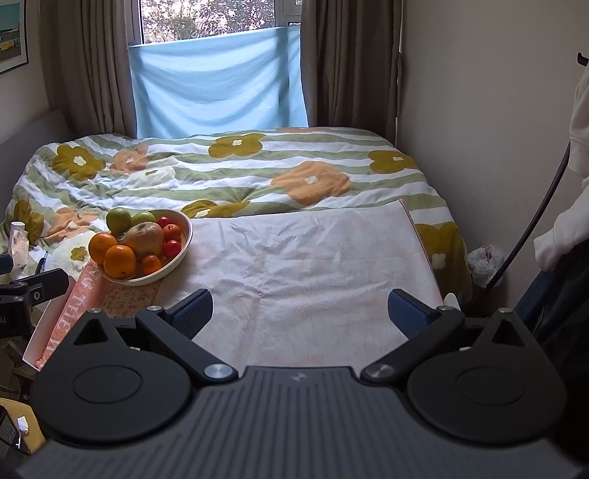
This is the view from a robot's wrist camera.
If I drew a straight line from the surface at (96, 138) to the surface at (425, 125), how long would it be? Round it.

185 centimetres.

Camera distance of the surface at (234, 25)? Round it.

129 centimetres.

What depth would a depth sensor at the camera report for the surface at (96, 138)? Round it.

128 centimetres.

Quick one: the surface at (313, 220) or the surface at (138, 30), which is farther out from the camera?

The surface at (138, 30).

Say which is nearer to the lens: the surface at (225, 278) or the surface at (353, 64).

The surface at (225, 278).

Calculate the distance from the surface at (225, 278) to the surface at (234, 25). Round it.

157 centimetres.

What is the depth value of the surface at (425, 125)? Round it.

117 centimetres.

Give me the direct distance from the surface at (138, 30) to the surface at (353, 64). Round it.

136 centimetres.

